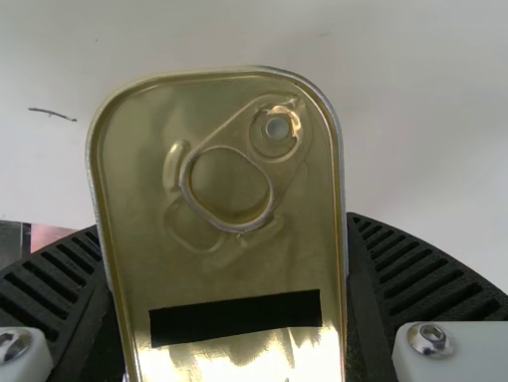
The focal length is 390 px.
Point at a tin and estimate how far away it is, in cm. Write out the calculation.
Position in the image: (220, 257)
Edges: (105, 260), (346, 249)
Apparent span = sqrt((346 - 105)^2 + (260 - 249)^2) = 241 px
True span: about 5.3 cm
Distance = focal length * true span / apparent span = 390 * 5.3 / 241 = 8.6 cm
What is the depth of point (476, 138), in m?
0.20
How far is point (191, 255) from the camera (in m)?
0.09
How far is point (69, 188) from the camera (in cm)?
19.4
